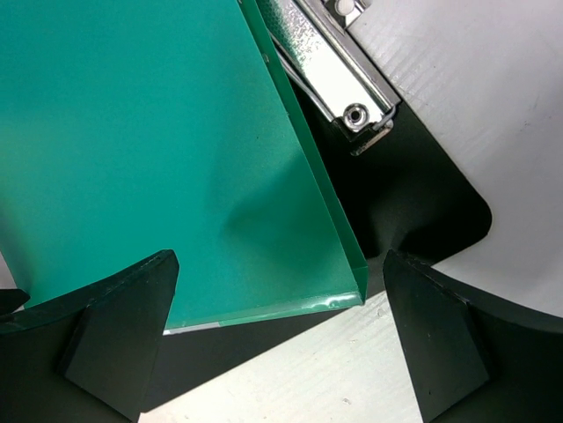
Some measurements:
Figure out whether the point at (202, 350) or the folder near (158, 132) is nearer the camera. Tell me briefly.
Looks like the folder near (158, 132).
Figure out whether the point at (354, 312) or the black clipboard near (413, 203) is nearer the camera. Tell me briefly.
Looks like the black clipboard near (413, 203).
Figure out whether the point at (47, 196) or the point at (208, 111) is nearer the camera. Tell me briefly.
Looks like the point at (208, 111).
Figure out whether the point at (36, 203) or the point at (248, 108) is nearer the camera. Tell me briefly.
Looks like the point at (248, 108).
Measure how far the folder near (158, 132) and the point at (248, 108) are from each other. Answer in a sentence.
I get 5.8 cm.
